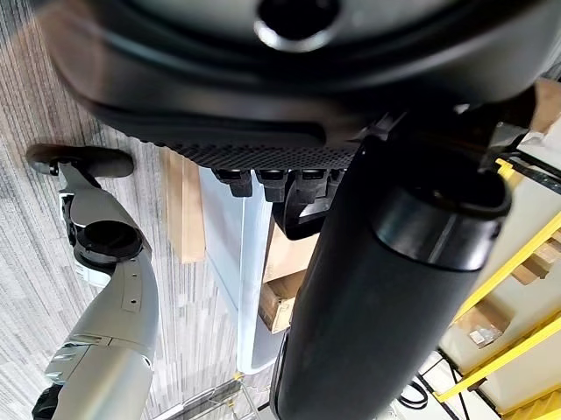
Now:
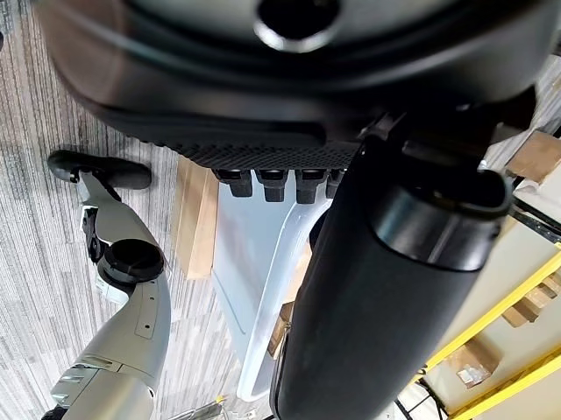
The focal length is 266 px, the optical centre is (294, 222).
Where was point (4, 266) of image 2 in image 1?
[4, 265]
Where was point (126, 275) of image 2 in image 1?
[104, 255]
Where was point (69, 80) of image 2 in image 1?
on the gripper
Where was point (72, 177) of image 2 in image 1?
[52, 169]
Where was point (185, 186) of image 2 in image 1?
[166, 167]
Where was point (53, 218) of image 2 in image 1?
[42, 214]
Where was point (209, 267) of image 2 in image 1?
[203, 249]
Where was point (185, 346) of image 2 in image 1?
[196, 328]
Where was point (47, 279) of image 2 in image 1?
[49, 275]
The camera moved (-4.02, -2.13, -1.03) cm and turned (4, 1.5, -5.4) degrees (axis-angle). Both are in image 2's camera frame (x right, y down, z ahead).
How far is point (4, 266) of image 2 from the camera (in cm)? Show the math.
In image 1: (4, 265)
Lens distortion: small
Without the rotation = (4, 265) rotated by (-4, -1.5, 5.4) degrees = (-19, 257)
Parallax in x = -19 - 4 = -23 px
Pixels from centre = -19 - 294 = -313 px
Depth = (focal length · move right - pixels from centre · move ahead) / parallax = (266 · (-4.02) - (-313) · (-1.03)) / (-23) = (-1069.32 - 322.39) / (-23) = -1391.71 / (-23) = 60.5 cm
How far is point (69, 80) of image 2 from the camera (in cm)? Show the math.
In image 1: it moves with the camera, so can't triangulate
Depth ≈ 4.7 cm
